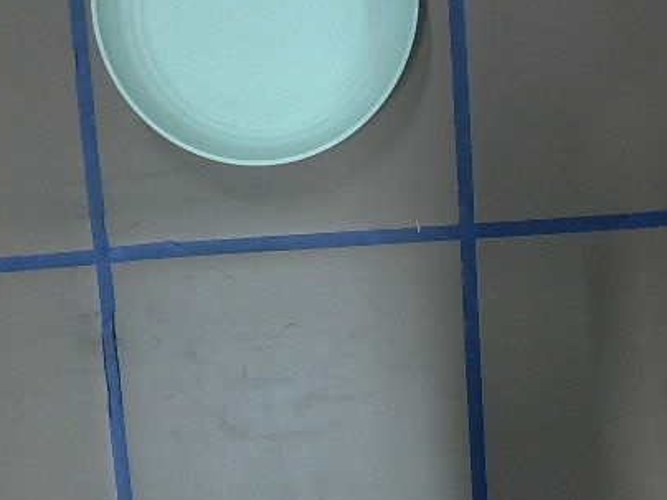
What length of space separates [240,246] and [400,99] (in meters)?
0.141

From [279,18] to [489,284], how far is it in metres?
0.217

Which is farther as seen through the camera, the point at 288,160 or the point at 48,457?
the point at 48,457

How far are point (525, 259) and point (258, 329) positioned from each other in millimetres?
182

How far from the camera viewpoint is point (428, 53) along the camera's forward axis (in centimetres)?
49.1

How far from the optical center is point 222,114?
498 mm

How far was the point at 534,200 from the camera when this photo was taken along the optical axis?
49.2 cm

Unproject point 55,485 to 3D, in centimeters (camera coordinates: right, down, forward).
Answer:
(-19.2, 16.3, 52.7)

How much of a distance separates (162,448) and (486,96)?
318 mm

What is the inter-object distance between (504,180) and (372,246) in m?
0.095

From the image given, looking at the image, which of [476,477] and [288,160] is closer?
[288,160]

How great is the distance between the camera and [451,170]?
494mm

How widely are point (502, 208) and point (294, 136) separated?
0.466 ft

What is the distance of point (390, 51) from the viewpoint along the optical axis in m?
0.477

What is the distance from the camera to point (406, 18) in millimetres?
469

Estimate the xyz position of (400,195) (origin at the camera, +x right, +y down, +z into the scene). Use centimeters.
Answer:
(4.4, -3.5, 49.8)

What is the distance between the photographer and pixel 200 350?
0.514m

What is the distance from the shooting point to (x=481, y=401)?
1.647 feet

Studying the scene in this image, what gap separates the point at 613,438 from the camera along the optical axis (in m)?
0.497

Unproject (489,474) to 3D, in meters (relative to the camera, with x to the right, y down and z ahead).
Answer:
(0.105, 0.151, 0.504)
